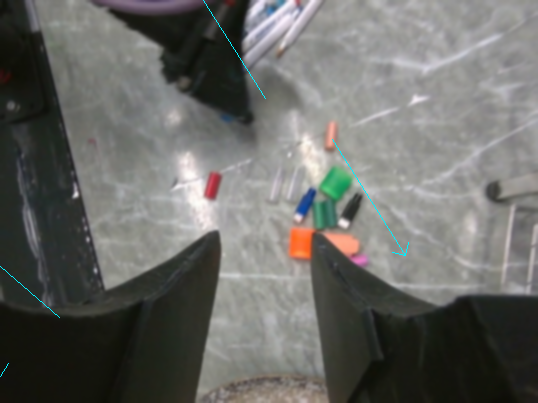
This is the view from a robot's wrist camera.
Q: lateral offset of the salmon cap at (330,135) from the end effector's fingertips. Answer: right 6.6 centimeters
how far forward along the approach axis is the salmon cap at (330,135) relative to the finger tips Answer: approx. 21.4 centimeters
